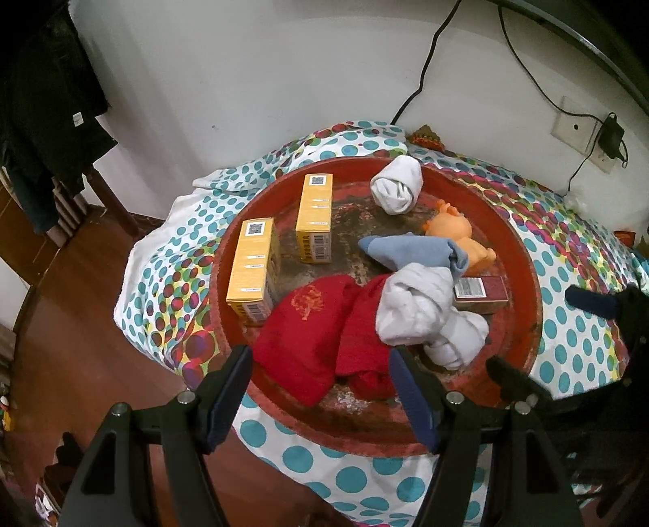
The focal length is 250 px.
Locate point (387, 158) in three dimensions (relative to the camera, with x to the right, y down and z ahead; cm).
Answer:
(8.9, -16.0, 29.2)

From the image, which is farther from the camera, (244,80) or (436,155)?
(244,80)

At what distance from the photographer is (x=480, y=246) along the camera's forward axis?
194 mm

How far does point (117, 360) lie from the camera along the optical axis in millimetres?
838

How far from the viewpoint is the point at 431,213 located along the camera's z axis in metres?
0.28

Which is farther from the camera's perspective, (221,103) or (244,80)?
(221,103)

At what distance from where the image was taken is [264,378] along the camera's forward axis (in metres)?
0.18

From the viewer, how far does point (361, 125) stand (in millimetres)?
366

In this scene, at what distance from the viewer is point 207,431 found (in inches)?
2.37

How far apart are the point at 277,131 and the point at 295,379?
51.3 centimetres

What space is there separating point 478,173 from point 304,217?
32.3 cm

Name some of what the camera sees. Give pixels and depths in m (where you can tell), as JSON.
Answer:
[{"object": "red cloth", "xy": [308, 337], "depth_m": 0.173}, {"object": "orange toy", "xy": [454, 229], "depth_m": 0.207}, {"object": "round red tray", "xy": [523, 284], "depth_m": 0.197}, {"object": "maroon box", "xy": [482, 292], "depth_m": 0.190}, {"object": "cable", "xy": [422, 77]}, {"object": "wooden floor", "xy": [61, 324]}]

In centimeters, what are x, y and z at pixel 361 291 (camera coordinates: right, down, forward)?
(3.2, 0.9, 19.1)

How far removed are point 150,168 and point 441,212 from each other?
1.02 metres

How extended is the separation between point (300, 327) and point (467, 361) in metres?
0.13

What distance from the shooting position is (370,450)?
0.422 ft

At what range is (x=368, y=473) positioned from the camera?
0.487ft

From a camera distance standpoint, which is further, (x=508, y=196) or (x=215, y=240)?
(x=215, y=240)
